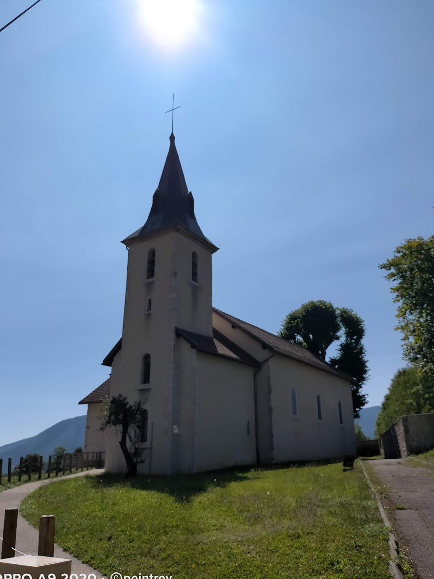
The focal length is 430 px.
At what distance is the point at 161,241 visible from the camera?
23836 millimetres

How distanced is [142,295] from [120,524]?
15.0 metres

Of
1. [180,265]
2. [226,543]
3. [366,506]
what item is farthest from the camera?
[180,265]

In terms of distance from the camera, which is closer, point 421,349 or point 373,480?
point 373,480

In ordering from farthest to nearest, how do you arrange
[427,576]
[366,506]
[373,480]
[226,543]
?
[373,480], [366,506], [226,543], [427,576]

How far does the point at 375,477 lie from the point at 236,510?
7763 millimetres

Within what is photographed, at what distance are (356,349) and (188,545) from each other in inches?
1529

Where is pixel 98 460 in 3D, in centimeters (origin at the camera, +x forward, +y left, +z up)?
(2615, 725, -1041)

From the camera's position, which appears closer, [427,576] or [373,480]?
[427,576]

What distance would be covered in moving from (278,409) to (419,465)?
25.8ft

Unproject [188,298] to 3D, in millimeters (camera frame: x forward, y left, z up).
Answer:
(22965, 1507, -505)

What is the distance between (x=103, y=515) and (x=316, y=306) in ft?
122

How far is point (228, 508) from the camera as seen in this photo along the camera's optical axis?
34.2 feet

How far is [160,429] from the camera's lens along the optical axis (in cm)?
1955

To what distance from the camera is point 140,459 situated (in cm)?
1957

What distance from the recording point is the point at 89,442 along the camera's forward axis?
28.0 m

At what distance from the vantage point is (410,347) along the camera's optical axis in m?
19.2

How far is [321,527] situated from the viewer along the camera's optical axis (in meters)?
8.00

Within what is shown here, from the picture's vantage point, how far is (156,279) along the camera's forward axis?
23065 millimetres

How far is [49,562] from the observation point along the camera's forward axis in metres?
3.83

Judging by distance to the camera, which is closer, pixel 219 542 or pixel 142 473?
pixel 219 542

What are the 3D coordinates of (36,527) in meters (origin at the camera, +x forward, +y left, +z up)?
(10.10, 4.27, -5.65)

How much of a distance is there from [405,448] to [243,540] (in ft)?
68.1
